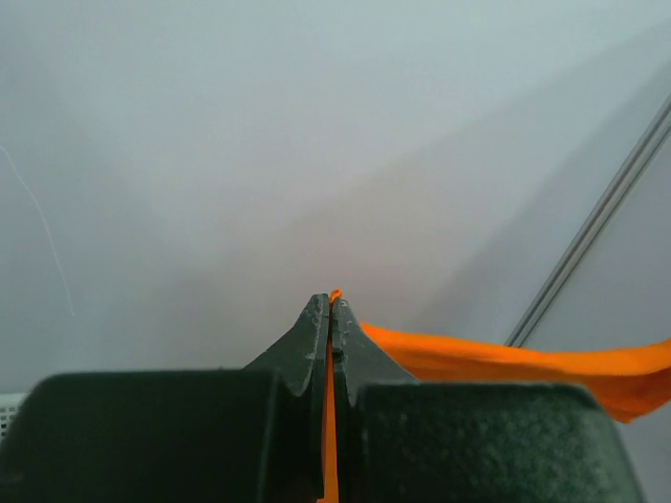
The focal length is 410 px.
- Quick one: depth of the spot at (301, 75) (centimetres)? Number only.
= 50.6
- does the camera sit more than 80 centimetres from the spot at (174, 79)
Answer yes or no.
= No.
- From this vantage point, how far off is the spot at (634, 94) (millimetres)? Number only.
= 721
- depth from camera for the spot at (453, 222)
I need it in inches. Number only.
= 29.4
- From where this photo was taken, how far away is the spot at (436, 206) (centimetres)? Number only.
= 71.0
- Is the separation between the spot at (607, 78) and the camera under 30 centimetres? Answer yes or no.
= No.
